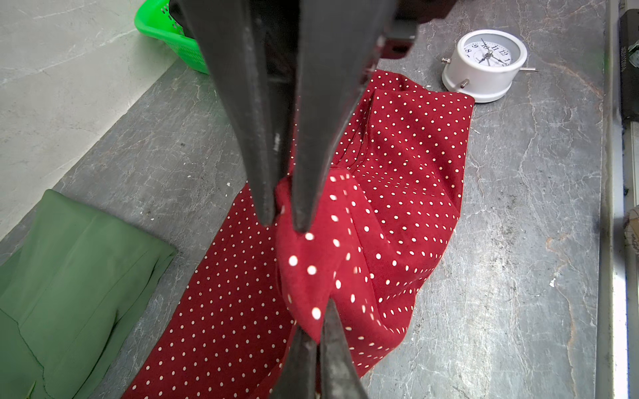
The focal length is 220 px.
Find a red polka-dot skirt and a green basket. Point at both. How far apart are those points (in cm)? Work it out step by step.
Red polka-dot skirt: pixel (269, 275), depth ≈ 24.8 cm
Green basket: pixel (151, 13), depth ≈ 38.6 cm
Gap in the image plane ≈ 44.2 cm
Depth gap = 38.6 − 24.8 = 13.8 cm
Distance = √(gap in the image plane² + depth gap²) = √(44.2² + 13.8²) = 46.3 cm
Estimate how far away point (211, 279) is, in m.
0.26
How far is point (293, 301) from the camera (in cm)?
8.1
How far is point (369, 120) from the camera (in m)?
0.28
